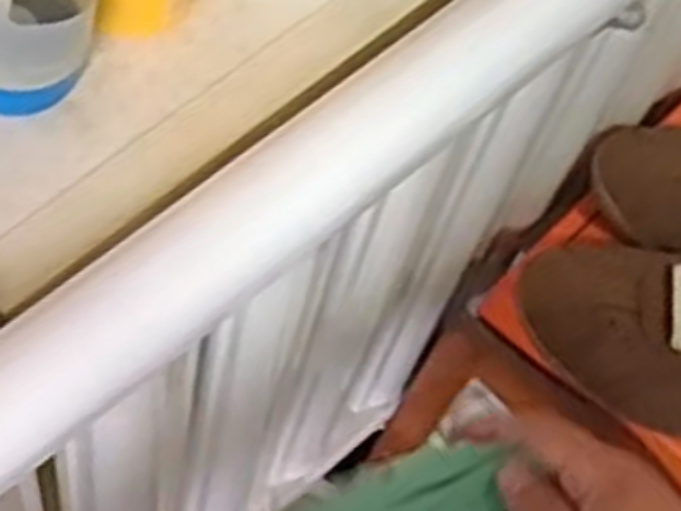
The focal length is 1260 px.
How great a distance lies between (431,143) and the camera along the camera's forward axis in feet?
1.788

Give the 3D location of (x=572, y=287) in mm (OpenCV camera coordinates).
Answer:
(125, 16, 740)

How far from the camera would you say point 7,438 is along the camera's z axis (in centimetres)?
43.1

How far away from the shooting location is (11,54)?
16.51 inches

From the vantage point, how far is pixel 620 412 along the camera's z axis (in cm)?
76.0

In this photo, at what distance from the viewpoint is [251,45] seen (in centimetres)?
51.1

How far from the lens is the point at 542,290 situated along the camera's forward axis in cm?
74.5

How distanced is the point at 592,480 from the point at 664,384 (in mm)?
223

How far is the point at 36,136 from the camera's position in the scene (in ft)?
1.546

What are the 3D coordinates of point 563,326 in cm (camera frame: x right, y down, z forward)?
(12.1, 3.9, 74.9)

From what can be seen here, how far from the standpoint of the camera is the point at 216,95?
0.503 m

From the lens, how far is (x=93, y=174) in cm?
47.3

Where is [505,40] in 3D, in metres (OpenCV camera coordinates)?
(0.068, -0.092, 0.551)
